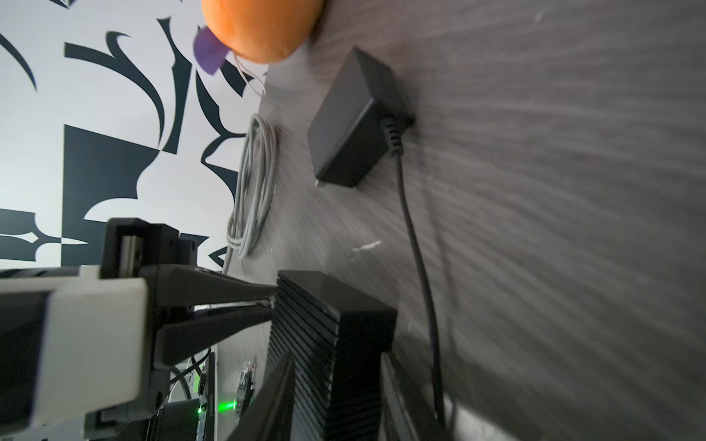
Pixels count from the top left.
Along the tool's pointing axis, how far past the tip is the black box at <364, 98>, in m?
0.049 m
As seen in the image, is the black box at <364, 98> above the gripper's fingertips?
Yes
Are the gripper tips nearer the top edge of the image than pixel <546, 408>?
Yes
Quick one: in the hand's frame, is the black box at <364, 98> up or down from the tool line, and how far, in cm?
Up by 8.5 cm
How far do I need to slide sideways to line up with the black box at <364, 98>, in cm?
Right by 1.2 cm
